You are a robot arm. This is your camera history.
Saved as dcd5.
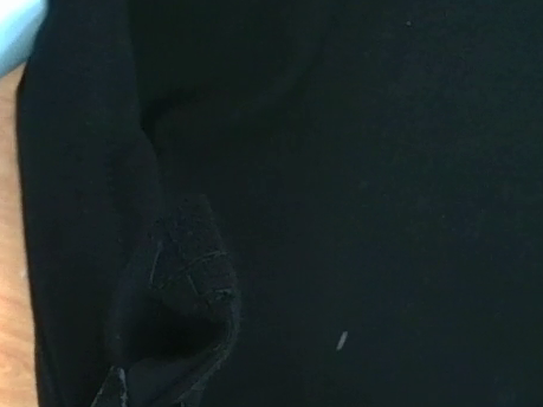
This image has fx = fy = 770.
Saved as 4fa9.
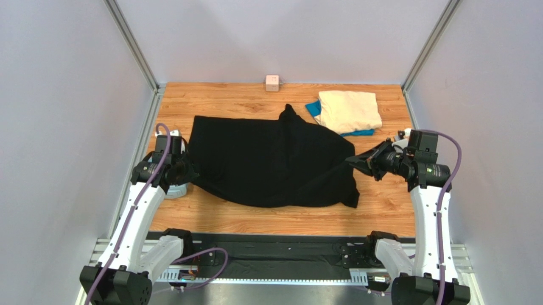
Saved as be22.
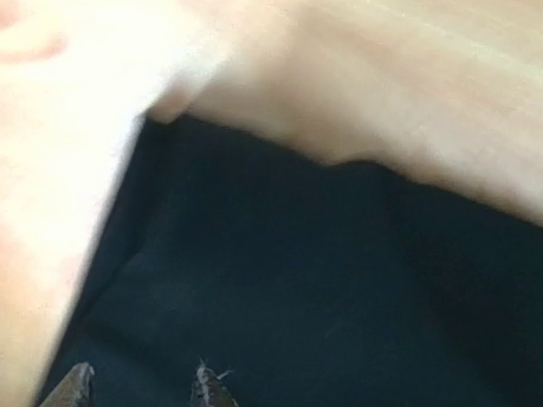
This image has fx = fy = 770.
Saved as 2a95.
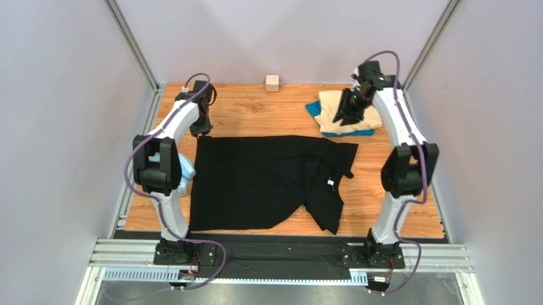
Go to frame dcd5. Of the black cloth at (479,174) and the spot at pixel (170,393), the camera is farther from the black cloth at (479,174).
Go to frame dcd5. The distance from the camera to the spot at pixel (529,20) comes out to 31 cm.
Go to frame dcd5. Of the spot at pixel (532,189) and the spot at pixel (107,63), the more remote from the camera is the spot at pixel (532,189).
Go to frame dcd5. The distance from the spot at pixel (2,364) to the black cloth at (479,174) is 20 cm.
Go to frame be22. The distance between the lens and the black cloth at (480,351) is 23 cm.
